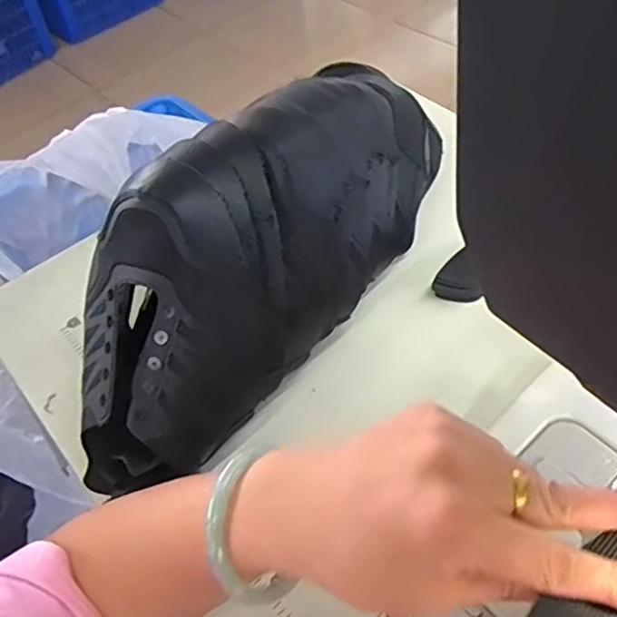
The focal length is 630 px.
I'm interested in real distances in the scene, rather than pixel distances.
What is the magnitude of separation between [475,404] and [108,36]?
2546mm

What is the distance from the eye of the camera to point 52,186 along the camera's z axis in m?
0.981

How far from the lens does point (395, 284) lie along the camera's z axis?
570 millimetres

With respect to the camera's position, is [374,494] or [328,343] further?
[328,343]

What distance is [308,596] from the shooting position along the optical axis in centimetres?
40.7

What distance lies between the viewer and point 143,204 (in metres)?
0.400

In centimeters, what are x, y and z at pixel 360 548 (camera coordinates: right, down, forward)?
(1.9, 8.6, 22.8)

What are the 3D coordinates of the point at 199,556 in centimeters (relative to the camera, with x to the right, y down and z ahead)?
(-5.0, 11.3, 29.0)

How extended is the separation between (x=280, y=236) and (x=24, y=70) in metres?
2.450

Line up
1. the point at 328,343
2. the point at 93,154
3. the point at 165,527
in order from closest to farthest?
the point at 165,527 < the point at 328,343 < the point at 93,154

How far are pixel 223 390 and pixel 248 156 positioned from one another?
0.519 ft

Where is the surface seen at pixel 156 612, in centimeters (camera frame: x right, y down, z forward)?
(-7.7, 15.5, 32.3)

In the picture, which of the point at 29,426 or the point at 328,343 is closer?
the point at 328,343

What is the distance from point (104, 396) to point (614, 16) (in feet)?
1.287

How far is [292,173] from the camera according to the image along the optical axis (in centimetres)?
42.5

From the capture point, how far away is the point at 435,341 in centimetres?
53.2

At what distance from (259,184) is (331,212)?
5.6cm

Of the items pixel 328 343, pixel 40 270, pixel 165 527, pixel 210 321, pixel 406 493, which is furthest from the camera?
pixel 40 270

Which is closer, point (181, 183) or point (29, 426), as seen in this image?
point (181, 183)

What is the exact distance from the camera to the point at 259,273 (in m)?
0.407

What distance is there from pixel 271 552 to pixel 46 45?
2695mm

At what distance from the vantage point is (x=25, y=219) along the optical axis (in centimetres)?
100.5

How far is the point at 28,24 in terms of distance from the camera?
2.398m
